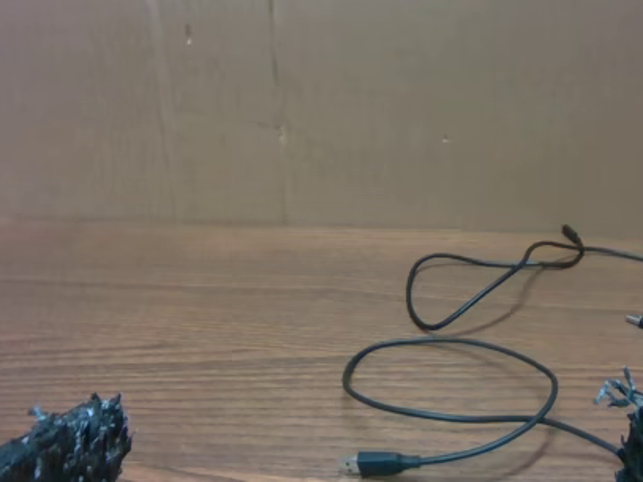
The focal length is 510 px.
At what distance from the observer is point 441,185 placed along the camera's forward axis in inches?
23.76

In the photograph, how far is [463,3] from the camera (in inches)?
20.56

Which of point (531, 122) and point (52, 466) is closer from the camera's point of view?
point (52, 466)

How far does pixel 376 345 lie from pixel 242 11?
0.393m

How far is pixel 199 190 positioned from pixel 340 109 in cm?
21.0

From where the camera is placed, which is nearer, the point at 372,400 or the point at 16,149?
the point at 372,400

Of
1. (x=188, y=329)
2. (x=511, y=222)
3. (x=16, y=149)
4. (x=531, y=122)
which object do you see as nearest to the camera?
(x=188, y=329)

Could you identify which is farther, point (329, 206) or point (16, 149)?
point (16, 149)

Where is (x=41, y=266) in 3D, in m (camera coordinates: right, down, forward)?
(-0.304, 0.028, 0.598)

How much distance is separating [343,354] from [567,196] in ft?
1.144

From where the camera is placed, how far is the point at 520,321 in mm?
436

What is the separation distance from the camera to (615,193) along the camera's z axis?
564mm

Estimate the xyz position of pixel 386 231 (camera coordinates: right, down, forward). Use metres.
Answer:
(0.082, -0.012, 0.629)

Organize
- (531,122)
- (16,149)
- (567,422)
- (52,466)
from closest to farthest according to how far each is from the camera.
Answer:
(52,466) < (567,422) < (531,122) < (16,149)

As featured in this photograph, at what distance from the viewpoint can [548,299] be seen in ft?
1.525

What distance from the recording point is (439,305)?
0.467 meters

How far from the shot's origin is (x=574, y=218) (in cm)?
58.5

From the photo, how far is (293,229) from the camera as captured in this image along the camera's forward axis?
65.1 cm

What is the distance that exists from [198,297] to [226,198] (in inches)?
7.56

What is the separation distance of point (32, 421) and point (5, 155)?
458 mm

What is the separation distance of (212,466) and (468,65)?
0.458 meters

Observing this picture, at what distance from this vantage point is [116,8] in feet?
1.972

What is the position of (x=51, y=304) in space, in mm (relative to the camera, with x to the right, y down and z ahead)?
(-256, 60, 519)
